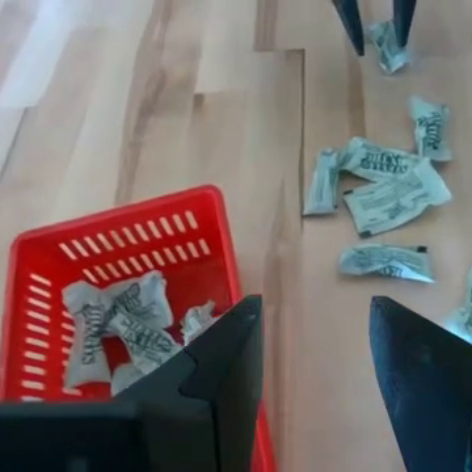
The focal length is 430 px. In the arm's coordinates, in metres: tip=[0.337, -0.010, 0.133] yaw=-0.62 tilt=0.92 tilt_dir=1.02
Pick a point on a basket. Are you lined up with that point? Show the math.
Basket: at (165, 235)
Where the gripper would land if it went straight down: (322, 411)
Error right in the picture ≈ -0.082 m
Error up in the picture ≈ 0.087 m
Picture right, in the arm's axes = (cos(yaw), sin(yaw)) = (cos(-0.62), sin(-0.62)) = (0.814, -0.581)
Picture up, in the arm's axes = (-sin(yaw), cos(yaw)) = (0.581, 0.814)
Move = error right × picture right + error up × picture up = -0.082 × (0.814, -0.581) + 0.087 × (0.581, 0.814) = (-0.016, 0.118) m
Goal = tip + move = (0.337, -0.010) + (-0.016, 0.118) = (0.321, 0.108) m
Length of the move = √((-0.016)² + 0.118²) = 0.119 m
Lined up (within 0.02 m)? 0.119 ≥ 0.02, so no
